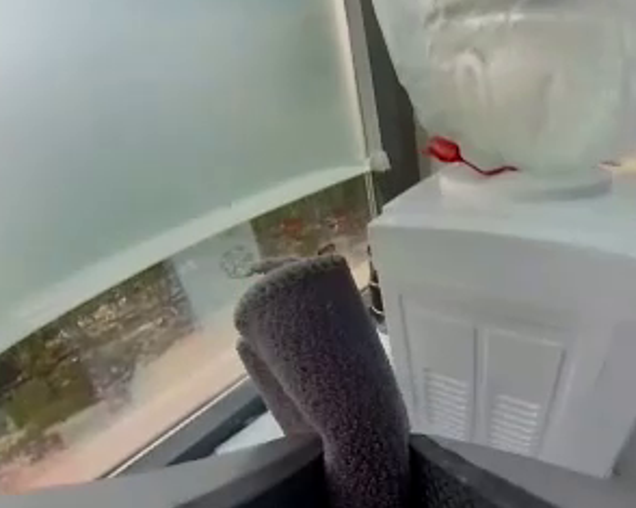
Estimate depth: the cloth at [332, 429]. ~86 mm
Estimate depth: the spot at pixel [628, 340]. ~175 mm
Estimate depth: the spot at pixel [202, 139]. ~616 mm
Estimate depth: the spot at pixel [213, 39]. ~586 mm
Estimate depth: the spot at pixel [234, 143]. ~661 mm
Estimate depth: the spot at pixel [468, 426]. ~339 mm
